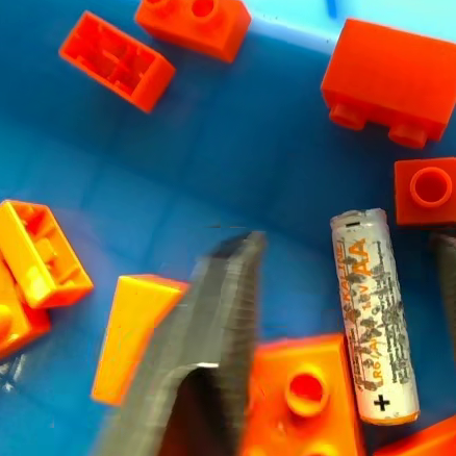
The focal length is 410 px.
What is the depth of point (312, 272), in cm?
11.4
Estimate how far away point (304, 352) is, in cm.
9.6
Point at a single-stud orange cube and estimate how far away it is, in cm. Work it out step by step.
Location: (395, 78)
Endpoints: (330, 63), (455, 102)
Apparent size = sqrt((455 - 330)^2 + (102 - 63)^2) = 131 px
Real size ≈ 3.2 cm
Depth = focal length * real size / apparent size = 410 * 3.2 / 131 = 10.0 cm
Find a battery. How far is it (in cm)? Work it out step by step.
Location: (374, 314)
Endpoints: (356, 211), (391, 423)
Apparent size = sqrt((391 - 356)^2 + (423 - 211)^2) = 215 px
Real size ≈ 5.1 cm
Depth = focal length * real size / apparent size = 410 * 5.1 / 215 = 9.7 cm
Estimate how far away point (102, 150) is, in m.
0.134
